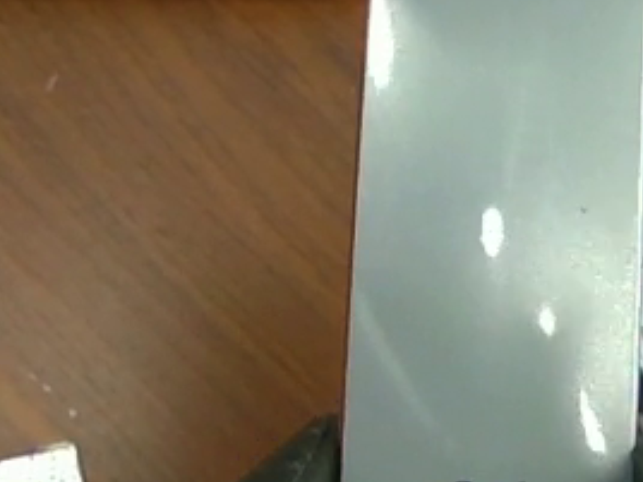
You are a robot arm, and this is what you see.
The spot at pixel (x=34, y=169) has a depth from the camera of 29 cm.
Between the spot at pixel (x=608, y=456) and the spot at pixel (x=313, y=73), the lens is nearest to the spot at pixel (x=608, y=456).
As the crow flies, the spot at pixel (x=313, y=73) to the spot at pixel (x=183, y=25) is 4 cm.
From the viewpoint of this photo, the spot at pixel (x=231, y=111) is 31 cm away.
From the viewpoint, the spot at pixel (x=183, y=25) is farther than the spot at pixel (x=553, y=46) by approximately 19 cm.
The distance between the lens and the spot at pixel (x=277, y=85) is 32 cm.
